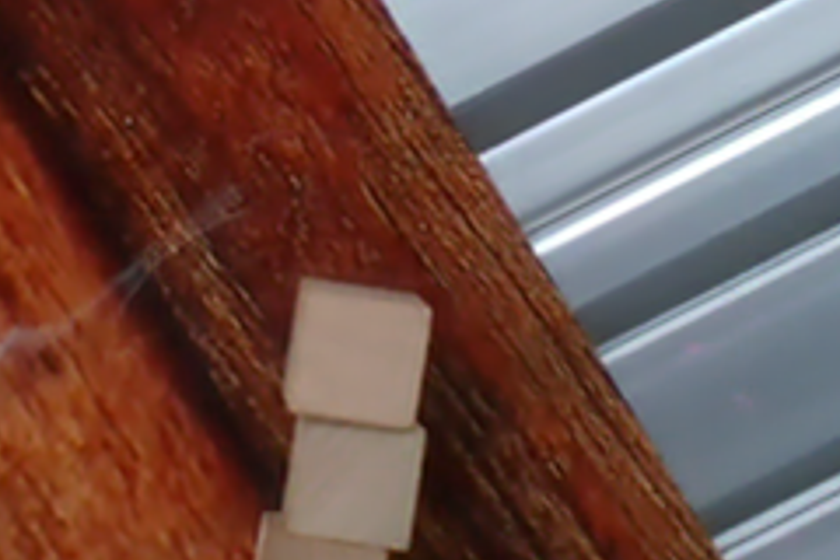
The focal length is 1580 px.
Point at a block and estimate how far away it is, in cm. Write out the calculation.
Pixel: (358, 323)
Edge pixels: (346, 422), (368, 287)
Apparent span = √((368 - 346)² + (422 - 287)²) = 137 px
True span ≈ 2.1 cm
Distance from the camera = focal length · true span / apparent span = 1580 · 2.1 / 137 = 24.2 cm
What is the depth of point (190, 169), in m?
0.261
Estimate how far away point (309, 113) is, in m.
0.261
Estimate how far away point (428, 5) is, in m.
0.262
